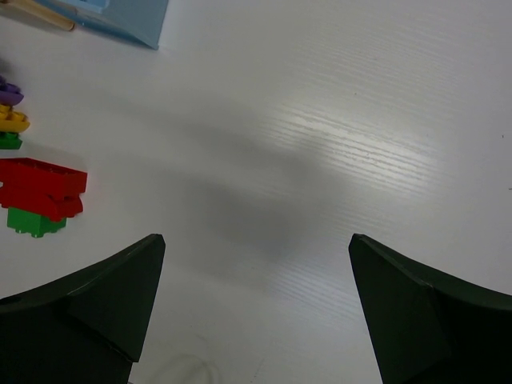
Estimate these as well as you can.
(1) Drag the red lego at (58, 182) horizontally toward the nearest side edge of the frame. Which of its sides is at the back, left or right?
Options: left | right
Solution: right
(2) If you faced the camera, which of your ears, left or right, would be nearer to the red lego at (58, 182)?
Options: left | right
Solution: right
